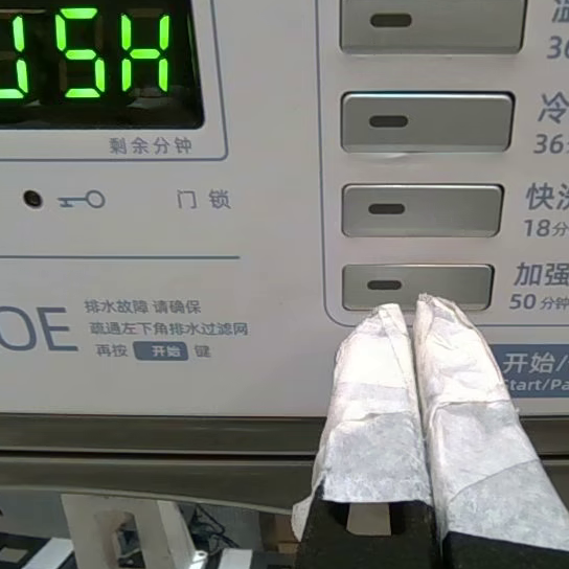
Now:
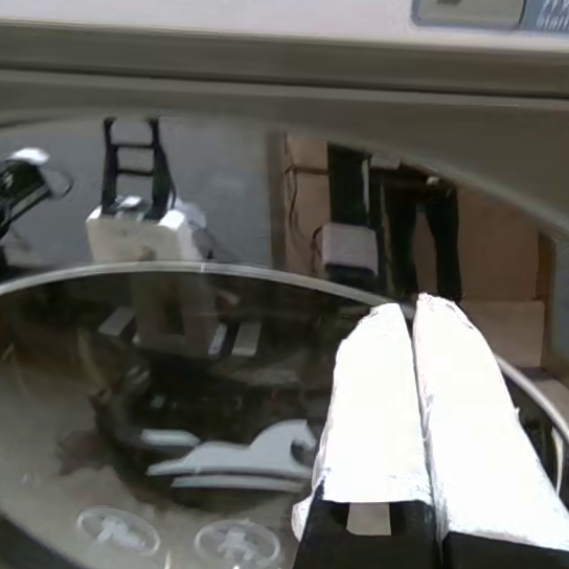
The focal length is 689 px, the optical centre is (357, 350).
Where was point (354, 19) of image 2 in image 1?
[269, 398]
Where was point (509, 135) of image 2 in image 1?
hidden
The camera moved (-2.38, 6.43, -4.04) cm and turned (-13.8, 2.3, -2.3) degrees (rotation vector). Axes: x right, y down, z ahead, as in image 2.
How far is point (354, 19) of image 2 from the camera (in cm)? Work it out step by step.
Same point in image 1: (269, 398)
Lens distortion: small
With the camera's turn undone = (269, 398) rotated by (13.8, -2.3, 2.3) degrees = (241, 226)
Disparity in y = 226 - 19 = 207 px
Pixels from centre = 226 - 350 = -124 px
Depth = (focal length × move down - pixels from centre × move ahead) / disparity = (689 × 6.43 - (-124) × (-4.04)) / 207 = (4430.27 - 500.96) / 207 = 3929.31 / 207 = 19.0 cm
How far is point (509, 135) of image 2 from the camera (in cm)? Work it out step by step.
Same point in image 1: hidden, so can't triangulate
Depth ≈ 20.9 cm
